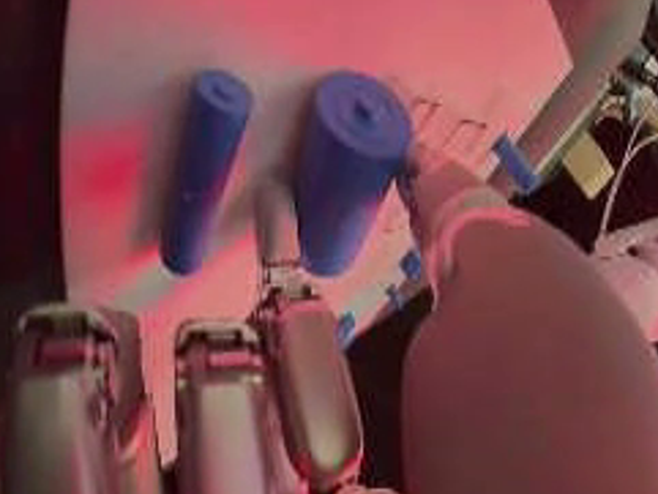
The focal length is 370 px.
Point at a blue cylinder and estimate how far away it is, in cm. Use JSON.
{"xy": [219, 105], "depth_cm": 7.2}
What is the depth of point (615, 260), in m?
0.353
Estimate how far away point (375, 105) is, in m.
0.112
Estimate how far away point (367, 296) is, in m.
0.368
